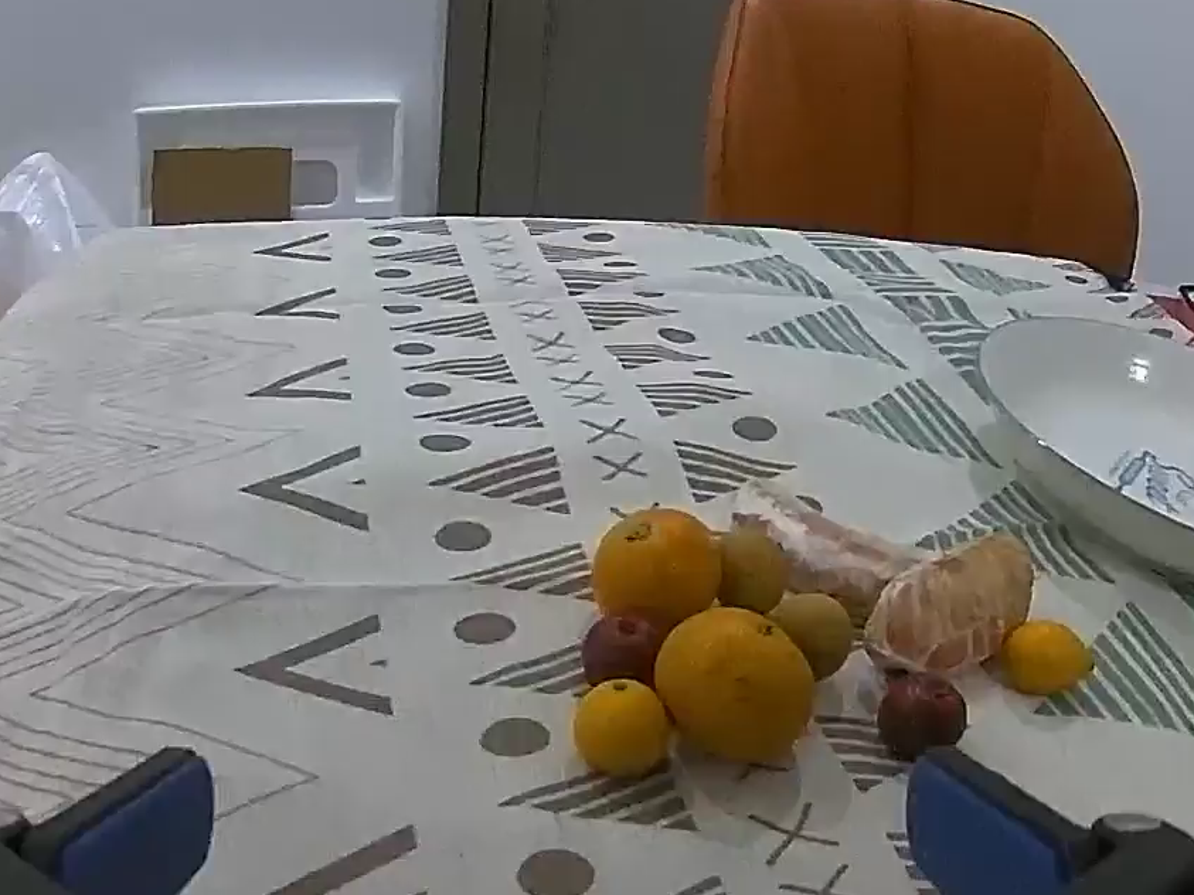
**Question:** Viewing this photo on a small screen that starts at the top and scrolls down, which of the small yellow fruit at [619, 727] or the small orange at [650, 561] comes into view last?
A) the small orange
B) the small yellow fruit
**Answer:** B)

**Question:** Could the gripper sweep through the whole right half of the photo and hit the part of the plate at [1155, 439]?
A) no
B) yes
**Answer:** B)

